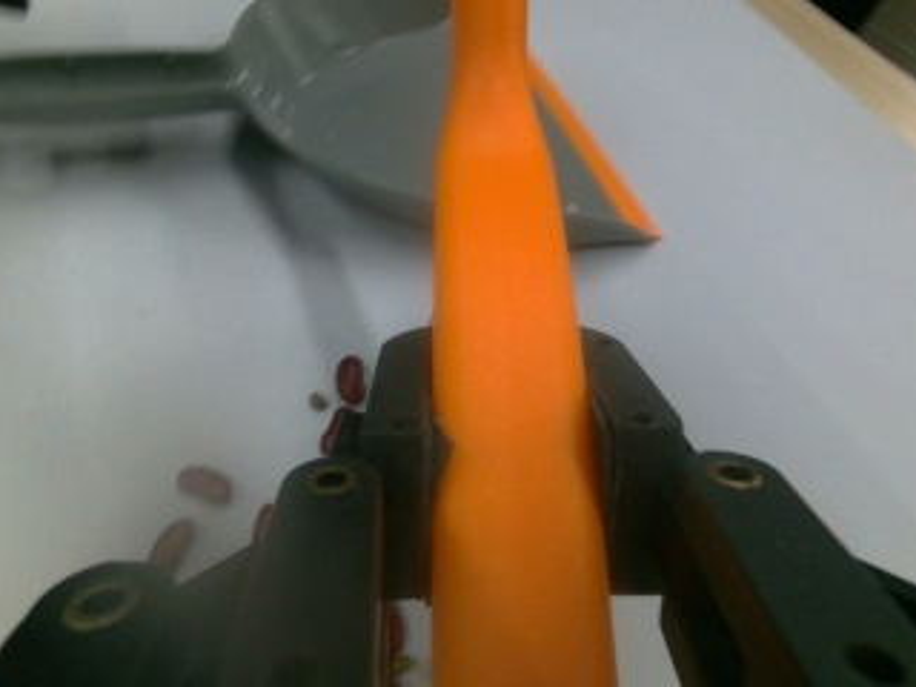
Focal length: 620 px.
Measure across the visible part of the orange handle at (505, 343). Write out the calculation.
Actual size ≈ 2.0 cm
Edge pixels: (436, 343), (579, 343)
Apparent size = 579 − 436 = 143 px
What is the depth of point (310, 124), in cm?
26.7
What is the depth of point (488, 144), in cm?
9.0
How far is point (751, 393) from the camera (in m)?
0.21
